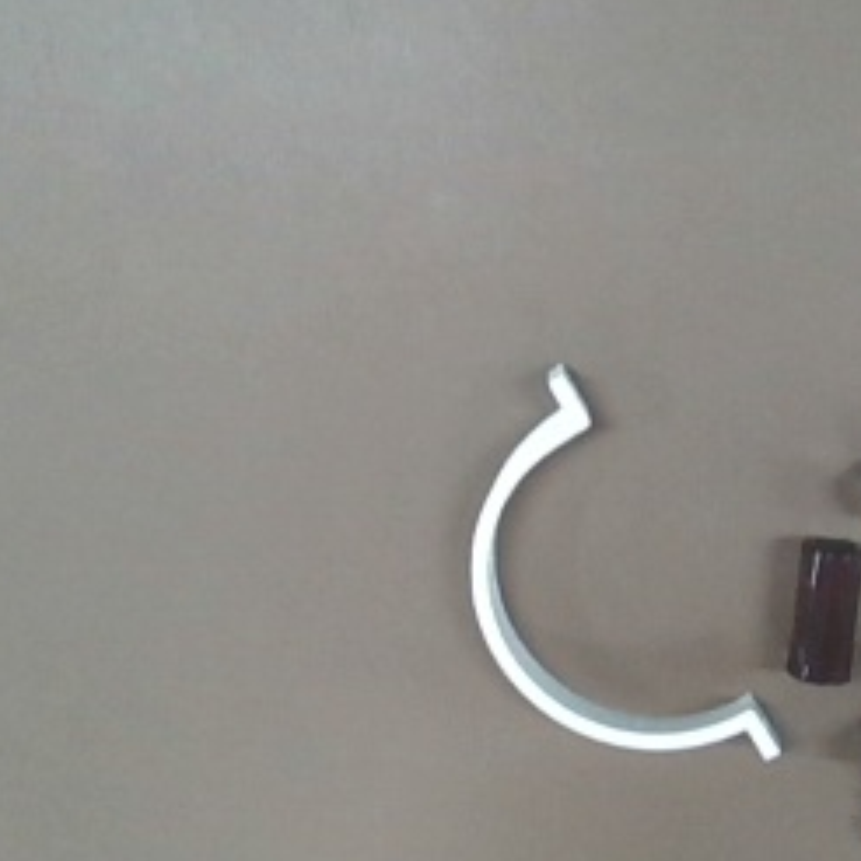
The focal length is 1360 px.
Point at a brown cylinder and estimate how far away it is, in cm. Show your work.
Location: (831, 568)
Opposite edges: (816, 684), (834, 541)
Size in the image = sqrt((834 - 816)^2 + (684 - 541)^2) = 144 px
Real size ≈ 6.4 cm
Depth = focal length * real size / size in the image = 1360 * 6.4 / 144 = 60.4 cm
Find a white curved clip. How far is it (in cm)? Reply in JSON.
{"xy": [729, 719], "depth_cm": 61.4}
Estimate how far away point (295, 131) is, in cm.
59.1
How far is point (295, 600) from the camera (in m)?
0.635
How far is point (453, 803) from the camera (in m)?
0.651
